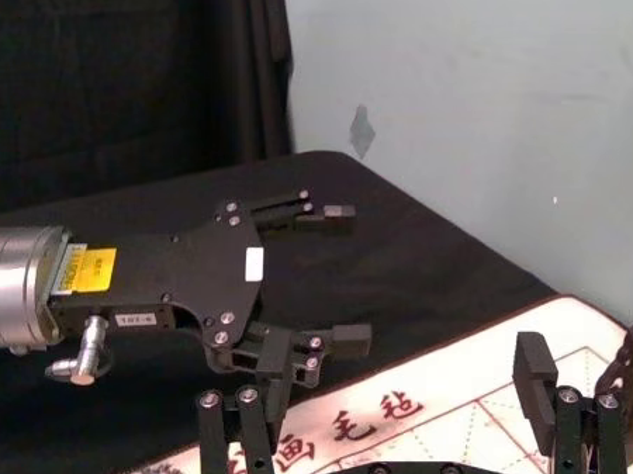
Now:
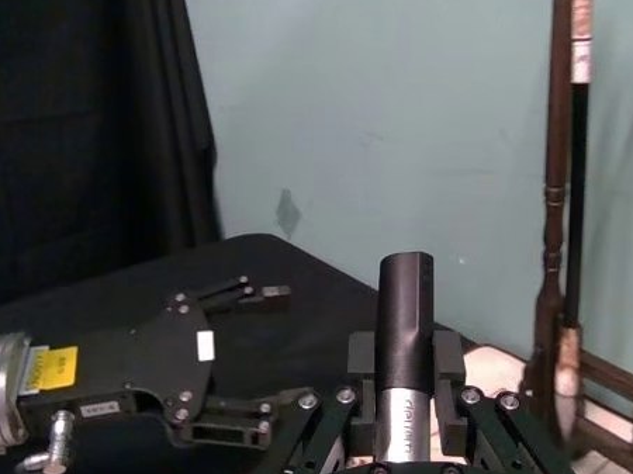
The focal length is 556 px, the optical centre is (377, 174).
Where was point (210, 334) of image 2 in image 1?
[260, 251]
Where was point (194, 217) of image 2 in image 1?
[266, 129]
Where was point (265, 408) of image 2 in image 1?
[315, 343]
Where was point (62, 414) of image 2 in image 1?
[96, 320]
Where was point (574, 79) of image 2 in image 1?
out of view
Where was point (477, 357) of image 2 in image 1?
[559, 310]
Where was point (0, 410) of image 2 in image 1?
[29, 307]
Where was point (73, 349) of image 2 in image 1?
[112, 251]
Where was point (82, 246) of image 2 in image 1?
[155, 149]
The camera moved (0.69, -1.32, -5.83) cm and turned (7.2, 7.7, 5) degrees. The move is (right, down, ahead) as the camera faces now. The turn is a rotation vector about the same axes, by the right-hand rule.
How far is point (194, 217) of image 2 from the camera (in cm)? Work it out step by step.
In image 1: (266, 129)
Lens distortion: small
Without the rotation = (266, 129) rotated by (-7.2, -7.7, -5) degrees = (185, 212)
Parallax in x = 185 - 194 = -9 px, too small to triangulate
Depth by eye ≈ 95.3 cm
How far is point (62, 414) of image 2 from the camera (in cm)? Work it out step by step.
In image 1: (96, 320)
Lens distortion: small
Without the rotation = (96, 320) rotated by (-7.2, -7.7, -5) degrees = (-3, 445)
Parallax in x = -3 - 62 = -65 px
Pixels from centre = -3 - 377 = -380 px
Depth = (focal length · move right - pixels from centre · move ahead) / parallax = (556 · 0.69 - (-380) · (-5.83)) / (-65) = (383.64 - 2215.4) / (-65) = -1831.76 / (-65) = 28.2 cm
